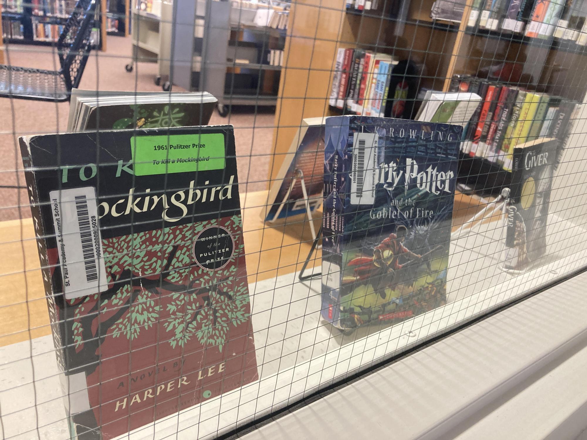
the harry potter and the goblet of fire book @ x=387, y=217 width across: 114 millimetres
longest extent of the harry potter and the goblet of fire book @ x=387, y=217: 184 millimetres
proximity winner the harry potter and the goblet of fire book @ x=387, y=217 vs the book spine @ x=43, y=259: the book spine
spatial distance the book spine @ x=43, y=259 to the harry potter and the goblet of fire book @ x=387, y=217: 288 millimetres
